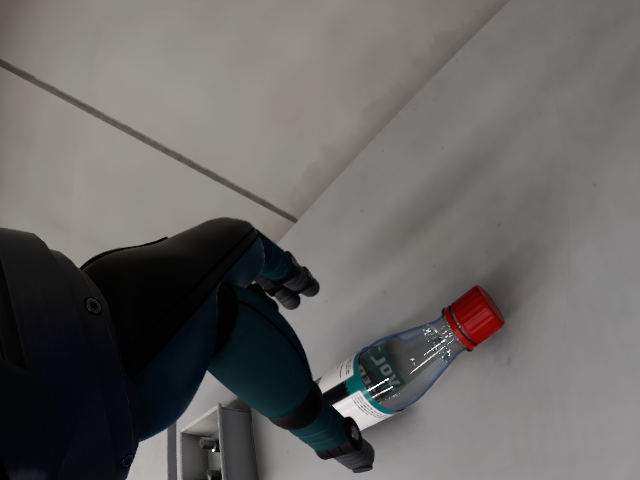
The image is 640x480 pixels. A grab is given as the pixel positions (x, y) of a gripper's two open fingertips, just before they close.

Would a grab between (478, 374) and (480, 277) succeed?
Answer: Yes

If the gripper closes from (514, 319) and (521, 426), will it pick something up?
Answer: No

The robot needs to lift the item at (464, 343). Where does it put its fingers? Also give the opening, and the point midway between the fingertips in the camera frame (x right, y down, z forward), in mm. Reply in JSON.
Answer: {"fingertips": [[446, 347], [512, 299]], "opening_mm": 59, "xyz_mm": [110, 59, 196]}

